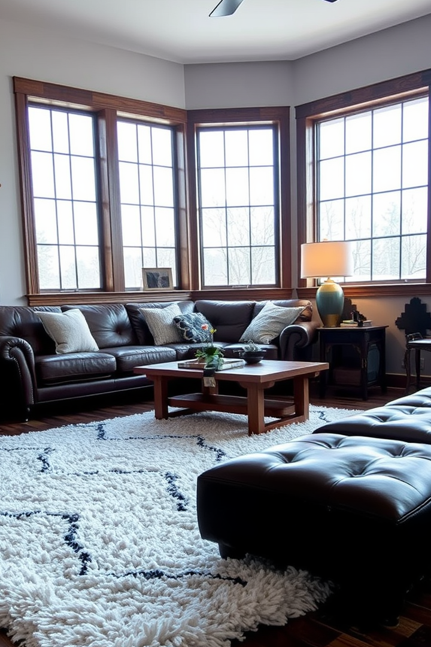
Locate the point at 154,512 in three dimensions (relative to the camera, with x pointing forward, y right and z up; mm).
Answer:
(2178, -237, -731)

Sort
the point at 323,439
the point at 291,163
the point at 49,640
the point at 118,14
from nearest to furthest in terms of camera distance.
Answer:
the point at 49,640 < the point at 323,439 < the point at 118,14 < the point at 291,163

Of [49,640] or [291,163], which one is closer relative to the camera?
[49,640]

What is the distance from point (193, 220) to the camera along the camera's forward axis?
20.2ft

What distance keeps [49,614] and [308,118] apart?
5.48m

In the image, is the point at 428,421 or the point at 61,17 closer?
the point at 428,421

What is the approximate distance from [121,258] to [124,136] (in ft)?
4.08

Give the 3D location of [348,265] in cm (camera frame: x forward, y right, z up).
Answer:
(497, 115, 50)

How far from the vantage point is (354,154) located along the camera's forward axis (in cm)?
570

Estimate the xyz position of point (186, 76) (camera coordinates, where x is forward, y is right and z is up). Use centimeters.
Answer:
(609, -31, 259)

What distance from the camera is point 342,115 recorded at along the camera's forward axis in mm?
5766

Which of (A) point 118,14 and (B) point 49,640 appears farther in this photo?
(A) point 118,14

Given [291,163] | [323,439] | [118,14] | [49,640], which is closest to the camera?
[49,640]

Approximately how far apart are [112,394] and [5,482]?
7.20ft

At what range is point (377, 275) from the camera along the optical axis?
5.54m

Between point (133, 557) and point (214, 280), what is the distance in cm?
460

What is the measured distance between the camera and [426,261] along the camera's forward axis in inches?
203

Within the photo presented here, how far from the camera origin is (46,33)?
16.9 ft

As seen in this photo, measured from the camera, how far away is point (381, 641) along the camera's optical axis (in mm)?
1389

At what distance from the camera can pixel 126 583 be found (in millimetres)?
1629

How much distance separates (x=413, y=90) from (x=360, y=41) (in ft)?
2.54

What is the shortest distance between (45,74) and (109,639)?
16.4ft

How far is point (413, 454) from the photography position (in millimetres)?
1771
